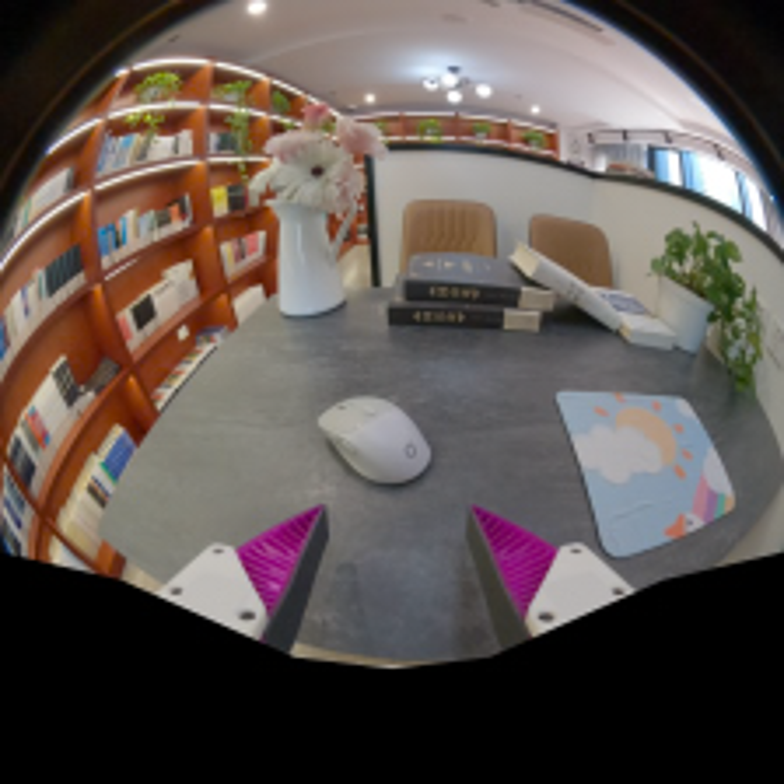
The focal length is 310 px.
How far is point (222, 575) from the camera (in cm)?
7.6
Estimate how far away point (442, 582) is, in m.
0.173
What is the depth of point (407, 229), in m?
1.177
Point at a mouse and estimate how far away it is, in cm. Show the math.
Position in the image: (372, 435)
Opposite edges: (350, 465), (401, 413)
Size in the image = sqrt((401 - 350)^2 + (465 - 413)^2) = 73 px
Physical size ≈ 6.0 cm
Depth = focal length * physical size / size in the image = 310 * 6.0 / 73 = 25.5 cm
